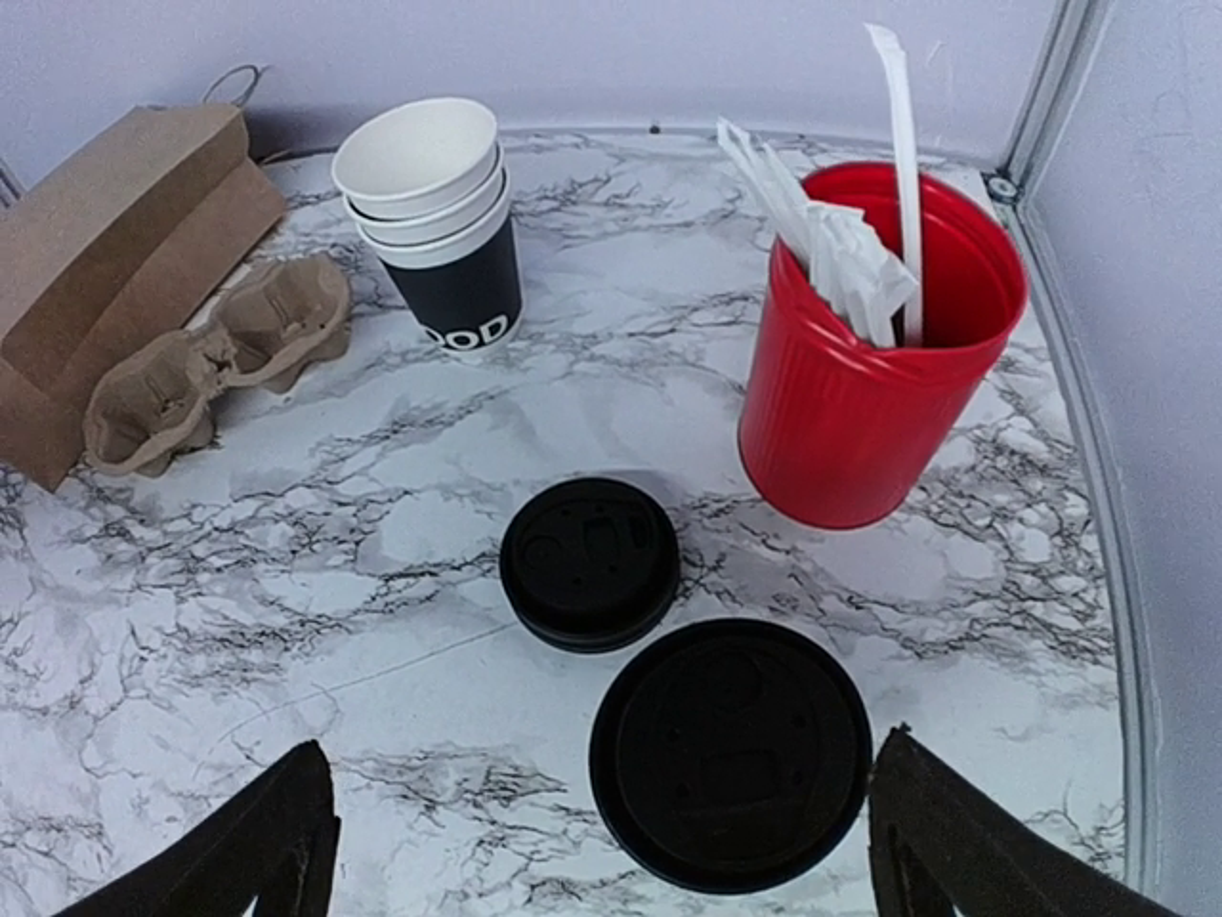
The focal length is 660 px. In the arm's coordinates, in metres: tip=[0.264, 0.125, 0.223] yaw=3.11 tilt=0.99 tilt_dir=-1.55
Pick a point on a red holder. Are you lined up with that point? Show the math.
Red holder: at (869, 383)
Spot straight below the gripper: (626, 795)
Gap right in the image ≈ 0.091 m
Gap up in the image ≈ 0.130 m
Image right, in the arm's axes = (cos(yaw), sin(yaw)) = (cos(3.11), sin(3.11)) = (-1.000, 0.032)
Image up, in the arm's axes = (-sin(yaw), cos(yaw)) = (-0.032, -1.000)
Move = gap right * image right + gap up * image up = 0.091 * (-1.000, 0.032) + 0.130 * (-0.032, -1.000) = (-0.095, -0.127) m
Goal = tip + move = (0.264, 0.125) + (-0.095, -0.127) = (0.169, -0.002) m
Length of the move = sqrt((-0.095)^2 + (-0.127)^2) = 0.159 m
Lined up (within 0.02 m)? 0.159 >= 0.02, so no
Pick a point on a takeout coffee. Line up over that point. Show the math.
Takeout coffee: at (730, 755)
Spot straight below the gripper: (626, 795)
Gap right in the image ≈ 0.030 m
Gap up in the image ≈ 0.011 m
Image right, in the arm's axes = (cos(yaw), sin(yaw)) = (cos(3.11), sin(3.11)) = (-1.000, 0.032)
Image up, in the arm's axes = (-sin(yaw), cos(yaw)) = (-0.032, -1.000)
Move = gap right * image right + gap up * image up = 0.030 * (-1.000, 0.032) + 0.011 * (-0.032, -1.000) = (-0.030, -0.010) m
Goal = tip + move = (0.264, 0.125) + (-0.030, -0.010) = (0.234, 0.115) m
Length of the move = sqrt((-0.030)^2 + (-0.010)^2) = 0.032 m
Already lined up (within 0.02 m)? 0.032 >= 0.02, so no
